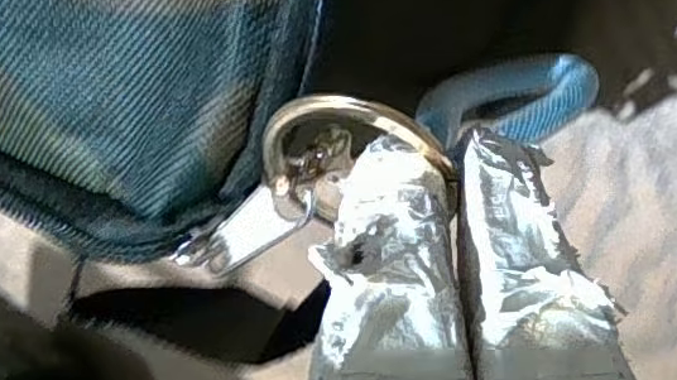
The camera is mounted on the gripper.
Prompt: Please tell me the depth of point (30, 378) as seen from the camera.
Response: It's about 43.2 centimeters away.

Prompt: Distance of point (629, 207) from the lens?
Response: Around 26.7 centimeters.

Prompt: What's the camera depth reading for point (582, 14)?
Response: I'd say 25.6 centimeters.

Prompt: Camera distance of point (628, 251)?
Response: About 27.2 centimeters.

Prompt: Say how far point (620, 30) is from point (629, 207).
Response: approx 5.9 centimeters

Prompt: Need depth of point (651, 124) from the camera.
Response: Roughly 25.4 centimeters.

